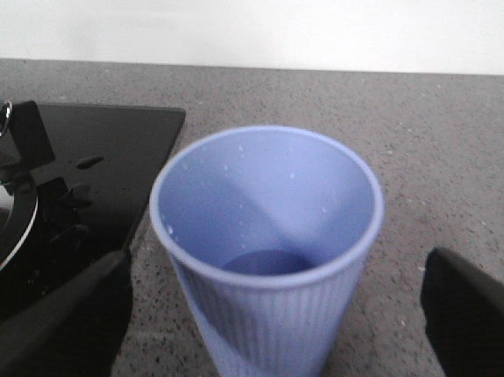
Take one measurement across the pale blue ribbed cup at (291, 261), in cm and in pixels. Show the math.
Real size ≈ 10.3 cm
Edges: (233, 130), (329, 348)
Size in pixels = √((329 − 233)² + (348 − 130)²) = 238 px
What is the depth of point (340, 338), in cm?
22.9
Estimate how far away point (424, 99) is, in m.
0.431
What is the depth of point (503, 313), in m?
0.077
